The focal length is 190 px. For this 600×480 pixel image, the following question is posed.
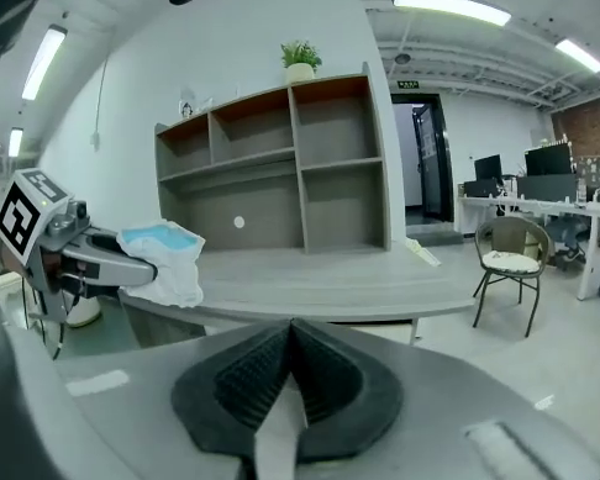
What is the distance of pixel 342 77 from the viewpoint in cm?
46.1

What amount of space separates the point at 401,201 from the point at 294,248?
42.9 cm

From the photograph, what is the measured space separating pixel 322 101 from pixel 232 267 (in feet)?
2.208

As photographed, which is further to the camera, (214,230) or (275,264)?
(214,230)

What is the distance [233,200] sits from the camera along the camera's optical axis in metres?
0.757

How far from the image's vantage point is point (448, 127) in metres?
2.603

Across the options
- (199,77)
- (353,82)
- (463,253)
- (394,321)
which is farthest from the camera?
(463,253)

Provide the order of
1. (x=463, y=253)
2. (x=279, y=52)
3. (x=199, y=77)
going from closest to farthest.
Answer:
1. (x=279, y=52)
2. (x=199, y=77)
3. (x=463, y=253)

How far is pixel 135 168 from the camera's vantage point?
0.841 meters

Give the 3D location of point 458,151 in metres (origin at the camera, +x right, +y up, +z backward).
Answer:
(2.932, 1.567, -2.657)

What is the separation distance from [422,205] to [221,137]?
13.995 feet

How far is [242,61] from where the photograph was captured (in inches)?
23.51

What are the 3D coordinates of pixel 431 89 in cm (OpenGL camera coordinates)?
(250.4, 274.4, -248.5)

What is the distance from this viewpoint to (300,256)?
604mm

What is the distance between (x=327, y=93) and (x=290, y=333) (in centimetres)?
73.0

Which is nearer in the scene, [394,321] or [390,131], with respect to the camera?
[394,321]

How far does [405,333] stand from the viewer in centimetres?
29.0

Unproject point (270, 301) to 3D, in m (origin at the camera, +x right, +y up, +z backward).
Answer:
(-0.052, -0.113, -0.332)

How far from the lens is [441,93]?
2.458 metres

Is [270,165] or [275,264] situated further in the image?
[270,165]

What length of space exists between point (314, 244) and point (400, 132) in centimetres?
413.4

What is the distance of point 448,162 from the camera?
2.766 m

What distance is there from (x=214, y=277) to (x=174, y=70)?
1110 mm
